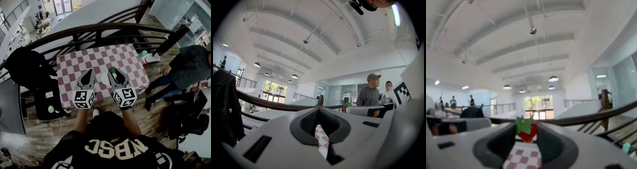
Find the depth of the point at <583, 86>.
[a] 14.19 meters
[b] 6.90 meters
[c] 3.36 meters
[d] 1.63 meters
c
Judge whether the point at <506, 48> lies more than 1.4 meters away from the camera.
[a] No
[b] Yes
b
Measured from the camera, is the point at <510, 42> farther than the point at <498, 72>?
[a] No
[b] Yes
a
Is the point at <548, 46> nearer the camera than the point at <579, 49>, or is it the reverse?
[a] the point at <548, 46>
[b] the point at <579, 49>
b
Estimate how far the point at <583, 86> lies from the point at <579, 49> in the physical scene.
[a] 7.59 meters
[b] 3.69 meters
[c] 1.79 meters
c
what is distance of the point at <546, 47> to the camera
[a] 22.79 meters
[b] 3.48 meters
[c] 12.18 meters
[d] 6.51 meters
b
